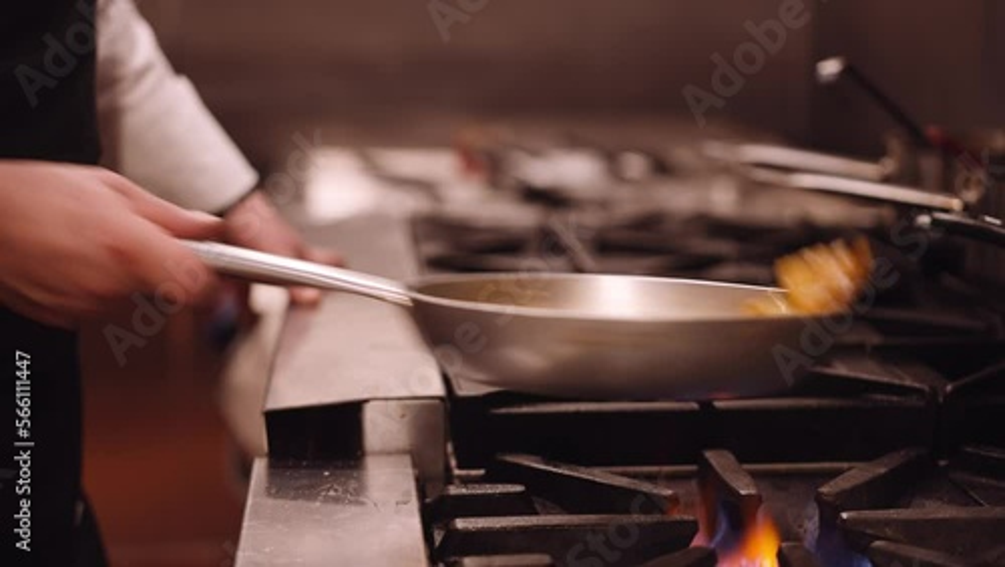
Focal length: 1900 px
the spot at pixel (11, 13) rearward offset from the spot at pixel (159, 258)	0.336 metres.
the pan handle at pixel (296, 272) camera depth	1.177 metres.
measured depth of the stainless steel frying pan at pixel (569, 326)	1.165 metres.
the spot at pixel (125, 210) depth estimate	1.104 metres.
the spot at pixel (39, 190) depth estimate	1.089 metres.
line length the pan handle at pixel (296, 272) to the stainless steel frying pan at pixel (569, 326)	0.173 metres.
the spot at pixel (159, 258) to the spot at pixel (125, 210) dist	0.035 metres.
